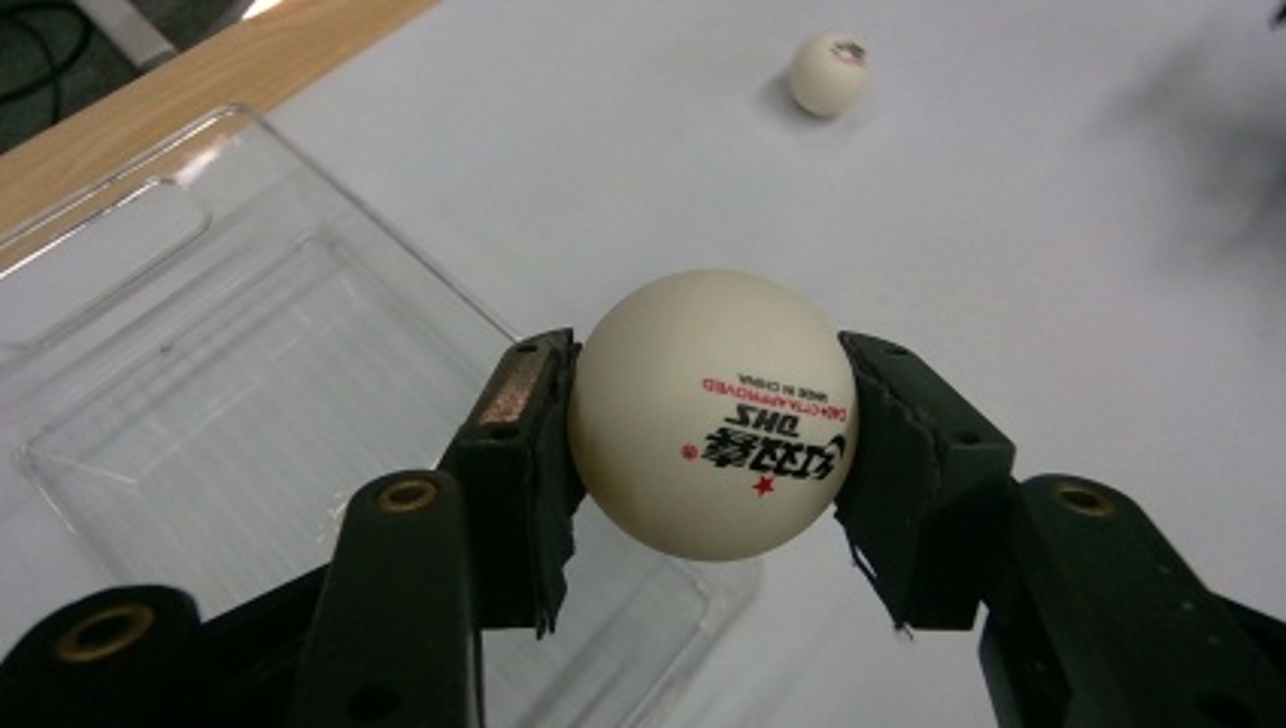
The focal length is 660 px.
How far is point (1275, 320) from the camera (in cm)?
31.1
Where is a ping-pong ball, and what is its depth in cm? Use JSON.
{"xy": [711, 414], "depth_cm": 6.9}
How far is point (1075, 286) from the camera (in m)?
0.315
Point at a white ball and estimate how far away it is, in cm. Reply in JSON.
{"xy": [829, 80], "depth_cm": 32.3}
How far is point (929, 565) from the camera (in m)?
0.065
